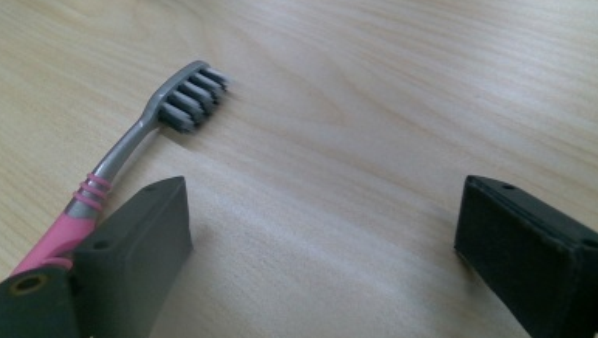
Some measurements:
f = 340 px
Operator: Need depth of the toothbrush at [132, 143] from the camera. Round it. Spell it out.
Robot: eleven centimetres
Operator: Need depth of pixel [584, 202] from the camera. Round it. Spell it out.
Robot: eleven centimetres
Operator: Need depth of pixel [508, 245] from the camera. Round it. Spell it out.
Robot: seven centimetres
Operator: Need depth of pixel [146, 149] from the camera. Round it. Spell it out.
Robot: twelve centimetres
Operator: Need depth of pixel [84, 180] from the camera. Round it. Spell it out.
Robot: ten centimetres
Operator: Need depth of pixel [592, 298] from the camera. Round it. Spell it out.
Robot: six centimetres
